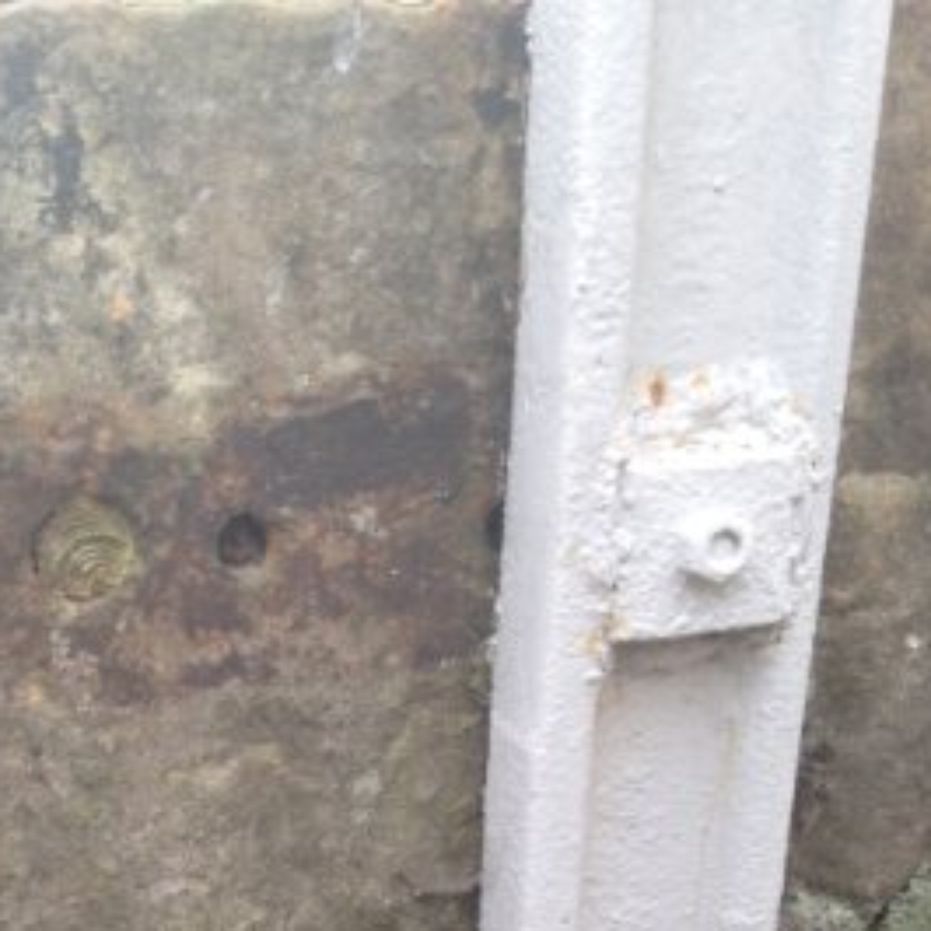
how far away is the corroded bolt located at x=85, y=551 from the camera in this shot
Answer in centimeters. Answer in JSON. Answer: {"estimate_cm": 100.4}
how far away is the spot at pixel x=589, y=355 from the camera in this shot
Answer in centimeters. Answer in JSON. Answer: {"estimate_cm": 95.4}
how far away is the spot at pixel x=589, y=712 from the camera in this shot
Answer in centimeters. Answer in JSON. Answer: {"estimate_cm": 100.1}
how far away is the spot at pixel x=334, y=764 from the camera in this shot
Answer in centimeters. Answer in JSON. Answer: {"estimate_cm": 105.7}
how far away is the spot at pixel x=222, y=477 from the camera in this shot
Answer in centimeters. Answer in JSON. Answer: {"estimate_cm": 100.7}
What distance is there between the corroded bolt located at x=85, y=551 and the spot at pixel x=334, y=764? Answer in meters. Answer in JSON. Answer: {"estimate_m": 0.140}
